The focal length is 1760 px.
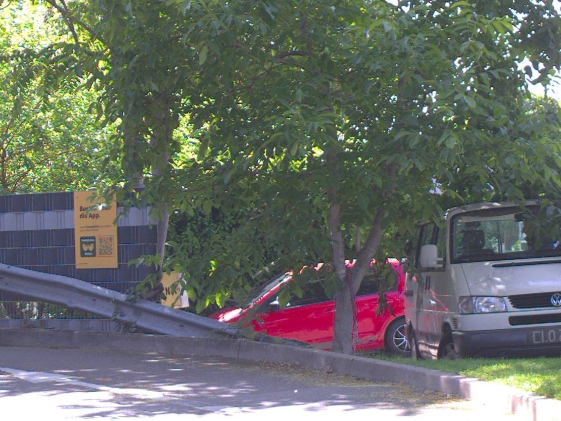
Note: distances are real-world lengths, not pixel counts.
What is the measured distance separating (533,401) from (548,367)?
203 centimetres

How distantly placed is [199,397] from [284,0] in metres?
3.88

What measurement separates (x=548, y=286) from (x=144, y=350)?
411 centimetres

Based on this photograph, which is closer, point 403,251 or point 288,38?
point 288,38

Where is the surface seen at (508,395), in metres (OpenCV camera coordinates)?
(1.56, 1.26, 12.15)

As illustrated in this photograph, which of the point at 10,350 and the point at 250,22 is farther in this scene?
the point at 10,350

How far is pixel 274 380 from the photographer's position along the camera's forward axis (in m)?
15.0

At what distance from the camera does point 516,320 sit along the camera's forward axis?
16.2 meters

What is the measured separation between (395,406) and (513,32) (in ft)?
13.7

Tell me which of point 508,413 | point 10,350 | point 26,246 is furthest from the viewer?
point 26,246

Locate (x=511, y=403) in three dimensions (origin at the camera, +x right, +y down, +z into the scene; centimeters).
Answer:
(155, 129, 1192)

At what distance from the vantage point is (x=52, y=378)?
15746 mm

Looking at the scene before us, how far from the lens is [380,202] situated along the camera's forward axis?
15.9m

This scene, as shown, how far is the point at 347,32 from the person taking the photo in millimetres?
18826

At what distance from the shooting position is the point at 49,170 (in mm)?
24715

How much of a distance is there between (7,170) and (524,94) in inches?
438

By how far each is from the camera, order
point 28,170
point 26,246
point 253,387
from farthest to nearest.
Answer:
point 28,170 → point 26,246 → point 253,387

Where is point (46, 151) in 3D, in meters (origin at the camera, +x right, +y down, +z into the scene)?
(-3.37, -0.84, 25.24)

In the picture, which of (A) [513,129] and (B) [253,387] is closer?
(B) [253,387]

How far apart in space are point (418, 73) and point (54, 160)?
1445 cm

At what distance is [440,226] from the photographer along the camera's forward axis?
16445mm

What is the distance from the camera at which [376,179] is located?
15.9 m

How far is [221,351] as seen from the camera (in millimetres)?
16809
